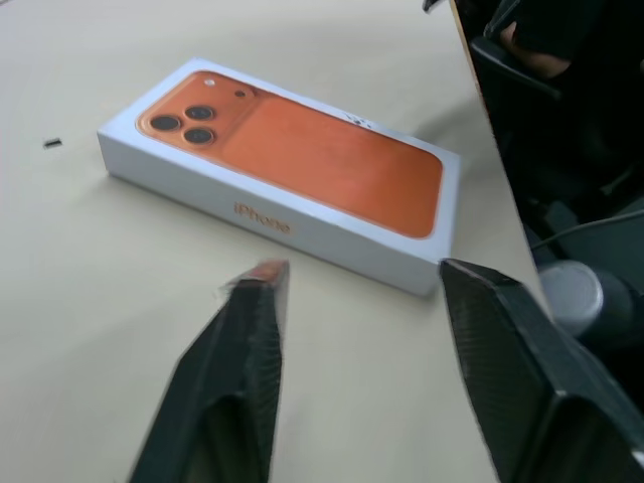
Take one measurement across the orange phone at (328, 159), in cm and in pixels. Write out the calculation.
True size: about 16.1 cm
Edges: (163, 97), (437, 201)
Size in pixels = sqrt((437 - 163)^2 + (201 - 97)^2) = 293 px
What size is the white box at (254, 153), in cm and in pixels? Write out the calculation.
True size: about 18.1 cm
Edges: (130, 105), (451, 230)
Size in pixels = sqrt((451 - 130)^2 + (230 - 105)^2) = 344 px
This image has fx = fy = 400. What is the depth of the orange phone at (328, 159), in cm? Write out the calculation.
Distance = focal length * true size / size in pixels = 400 * 16.1 / 293 = 22.0 cm
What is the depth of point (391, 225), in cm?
19.3
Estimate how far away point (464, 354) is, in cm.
8.8
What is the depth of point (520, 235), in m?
0.259
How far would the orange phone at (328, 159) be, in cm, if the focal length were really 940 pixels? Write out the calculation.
Distance = focal length * true size / size in pixels = 940 * 16.1 / 293 = 51.7 cm
